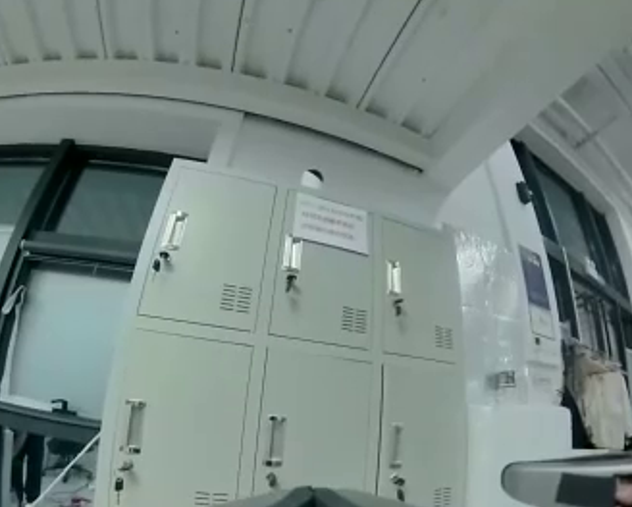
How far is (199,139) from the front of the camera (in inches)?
65.05

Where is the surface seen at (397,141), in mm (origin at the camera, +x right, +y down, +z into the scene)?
(481, -685, 1777)

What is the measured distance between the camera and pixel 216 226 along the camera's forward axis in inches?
28.32

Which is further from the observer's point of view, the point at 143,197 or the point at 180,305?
the point at 143,197

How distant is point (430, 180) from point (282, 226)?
4.617 ft

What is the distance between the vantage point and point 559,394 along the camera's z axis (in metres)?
1.483

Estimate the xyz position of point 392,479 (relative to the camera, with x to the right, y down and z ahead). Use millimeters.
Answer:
(188, 515, 533)

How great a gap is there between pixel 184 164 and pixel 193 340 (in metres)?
0.490

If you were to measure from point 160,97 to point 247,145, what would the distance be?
1.877 feet

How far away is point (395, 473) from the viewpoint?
543 millimetres

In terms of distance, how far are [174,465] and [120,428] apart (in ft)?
0.433

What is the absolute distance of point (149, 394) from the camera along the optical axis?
48.4 cm

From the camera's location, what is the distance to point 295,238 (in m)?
0.772

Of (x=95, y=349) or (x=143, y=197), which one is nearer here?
(x=95, y=349)

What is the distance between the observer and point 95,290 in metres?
1.240

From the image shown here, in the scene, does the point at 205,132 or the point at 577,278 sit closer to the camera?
the point at 205,132

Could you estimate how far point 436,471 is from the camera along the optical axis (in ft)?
1.877

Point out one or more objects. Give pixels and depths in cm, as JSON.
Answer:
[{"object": "lockers", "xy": [272, 355], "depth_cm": 60.2}]
